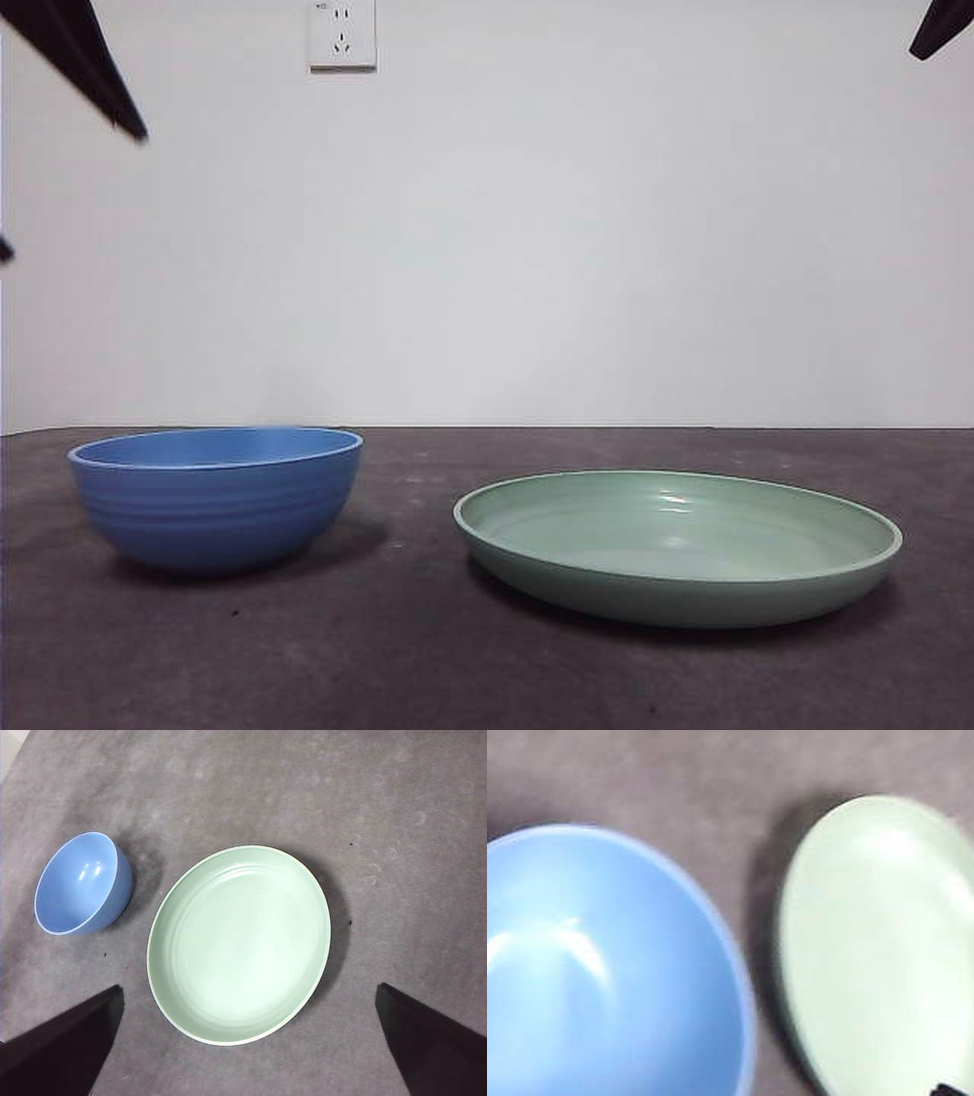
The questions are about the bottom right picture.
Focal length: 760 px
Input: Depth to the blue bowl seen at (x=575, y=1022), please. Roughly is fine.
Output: Depth: 31 centimeters.
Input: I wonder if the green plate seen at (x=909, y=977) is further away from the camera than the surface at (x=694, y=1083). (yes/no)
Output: Yes.
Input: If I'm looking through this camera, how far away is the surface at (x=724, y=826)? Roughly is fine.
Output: Roughly 39 centimeters.
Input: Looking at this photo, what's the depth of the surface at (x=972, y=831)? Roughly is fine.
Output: Looks like 53 centimeters.
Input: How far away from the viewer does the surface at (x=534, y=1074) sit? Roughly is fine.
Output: About 29 centimeters.
